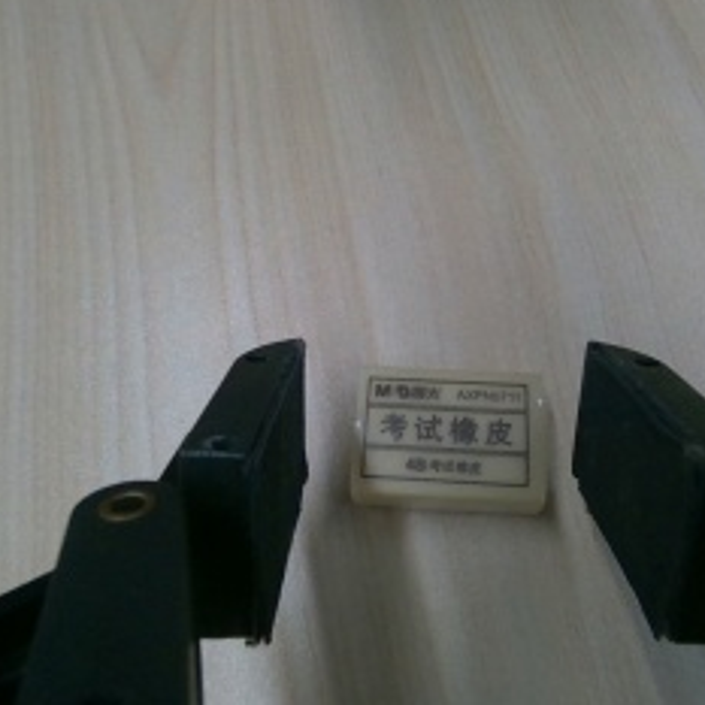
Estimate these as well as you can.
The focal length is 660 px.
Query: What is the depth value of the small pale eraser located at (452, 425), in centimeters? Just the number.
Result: 11.0
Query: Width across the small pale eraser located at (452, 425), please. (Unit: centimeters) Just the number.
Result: 3.1
